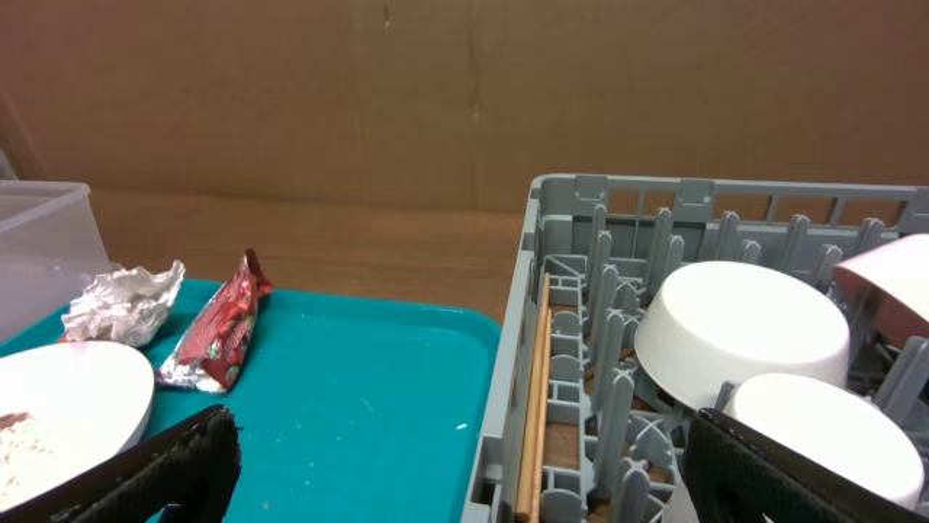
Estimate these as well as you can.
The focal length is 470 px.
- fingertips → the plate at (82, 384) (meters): 0.375
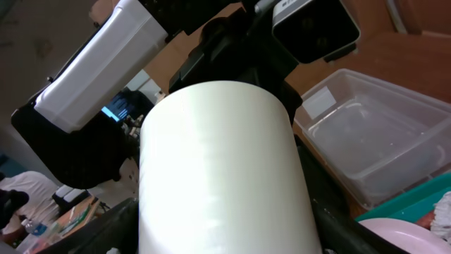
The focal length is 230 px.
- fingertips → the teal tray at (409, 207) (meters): 0.420
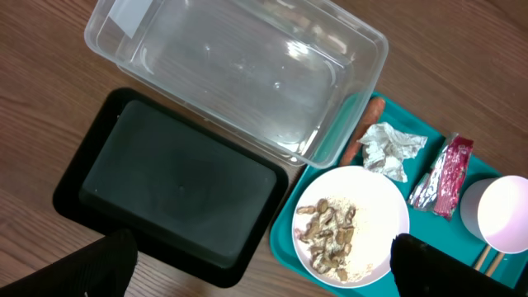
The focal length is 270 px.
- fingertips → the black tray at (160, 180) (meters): 0.329
